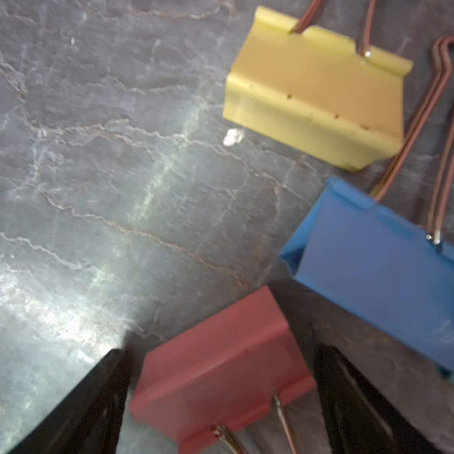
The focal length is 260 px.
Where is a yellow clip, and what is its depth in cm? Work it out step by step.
Pixel: (316, 95)
Edge pixels: (235, 60), (403, 124)
Size in the image = √((403 − 235)² + (124 − 60)²) = 180 px
Actual size ≈ 5.1 cm
Depth = focal length × actual size / size in the image = 260 × 5.1 / 180 = 7.4 cm
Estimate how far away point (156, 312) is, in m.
0.098
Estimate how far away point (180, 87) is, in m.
0.095
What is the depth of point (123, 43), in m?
0.095
